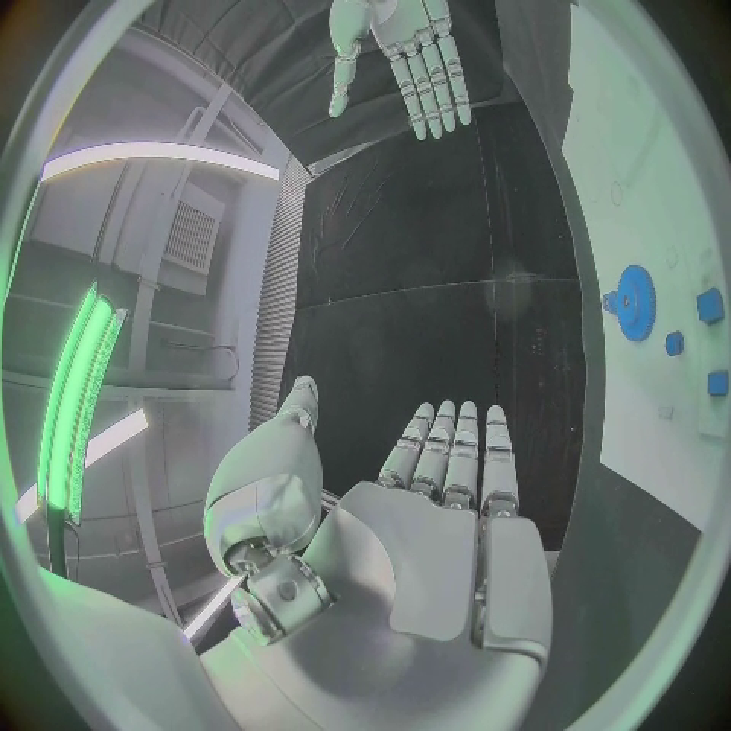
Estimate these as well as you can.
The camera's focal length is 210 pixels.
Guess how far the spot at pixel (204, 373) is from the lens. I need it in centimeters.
About 148.9 centimeters.

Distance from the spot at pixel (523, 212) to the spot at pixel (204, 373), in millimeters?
About 2362 millimeters.

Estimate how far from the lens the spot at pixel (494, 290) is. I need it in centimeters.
About 70.1 centimeters.

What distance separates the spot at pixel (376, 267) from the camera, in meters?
About 0.929 meters.

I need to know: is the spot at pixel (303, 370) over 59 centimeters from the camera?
Yes.

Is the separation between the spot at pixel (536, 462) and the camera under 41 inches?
Yes.

